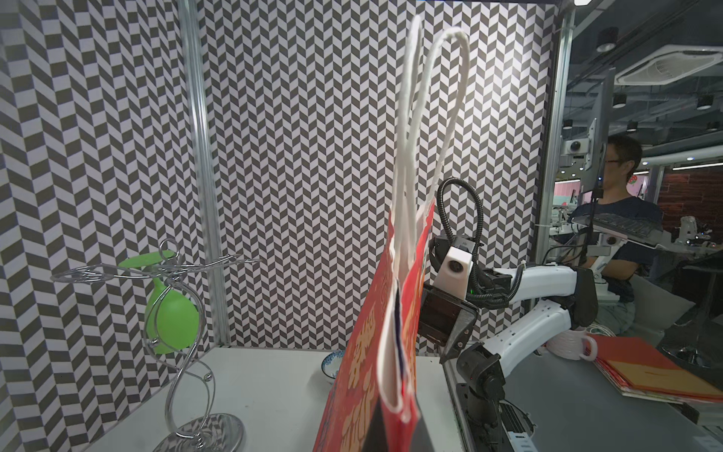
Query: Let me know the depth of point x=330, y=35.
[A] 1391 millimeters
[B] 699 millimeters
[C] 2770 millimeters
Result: B
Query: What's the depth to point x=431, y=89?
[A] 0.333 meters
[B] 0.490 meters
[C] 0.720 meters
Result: C
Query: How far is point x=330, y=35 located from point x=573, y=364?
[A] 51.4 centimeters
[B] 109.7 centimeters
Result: B
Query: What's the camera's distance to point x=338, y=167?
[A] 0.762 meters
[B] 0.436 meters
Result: A
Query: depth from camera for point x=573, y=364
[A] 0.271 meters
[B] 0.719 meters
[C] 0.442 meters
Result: B
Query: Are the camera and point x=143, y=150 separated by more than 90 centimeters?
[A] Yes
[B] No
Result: B
